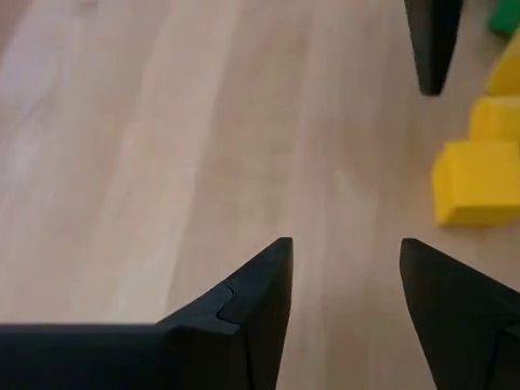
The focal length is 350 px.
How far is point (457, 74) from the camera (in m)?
0.196
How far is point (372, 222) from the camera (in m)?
0.170
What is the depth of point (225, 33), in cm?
21.3
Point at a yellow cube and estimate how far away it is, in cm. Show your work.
Position in the image: (478, 174)
Edge pixels: (481, 142), (481, 224)
Apparent size = 224 - 142 = 82 px
Physical size ≈ 3.7 cm
Depth = focal length · physical size / apparent size = 350 · 3.7 / 82 = 15.8 cm
